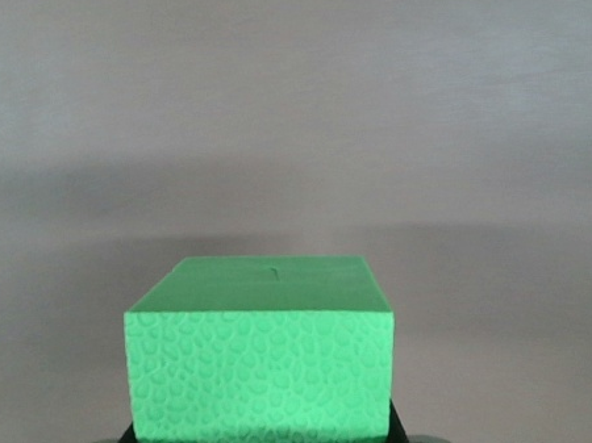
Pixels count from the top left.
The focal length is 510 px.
**Question:** how far away is the green block at (258, 352) from the camera in this shot
**Answer:** Around 114 mm.

**Question:** Given pixel (190, 271) and pixel (328, 360), return the one closer to the camera.
**Answer:** Closer: pixel (328, 360)

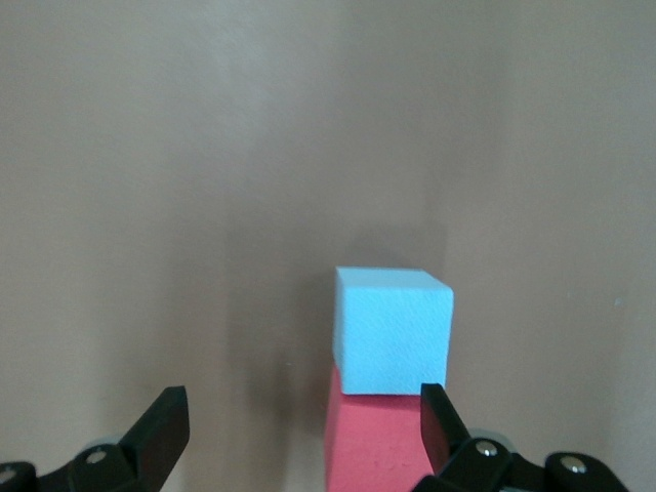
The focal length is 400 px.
**Question:** how far away is the light blue cube at (391, 328) from the camera in this shot
**Answer:** Around 205 mm.

